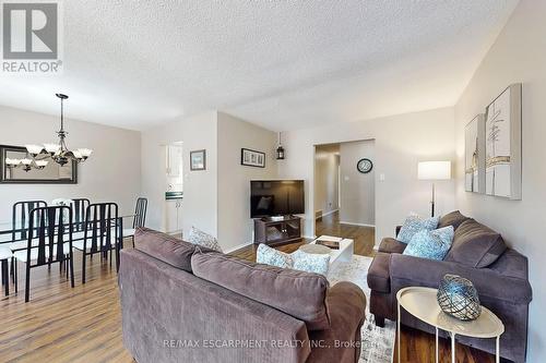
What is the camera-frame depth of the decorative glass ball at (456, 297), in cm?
119.6
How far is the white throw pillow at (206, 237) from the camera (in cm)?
168.6
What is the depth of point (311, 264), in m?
1.388
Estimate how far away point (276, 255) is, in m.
1.400
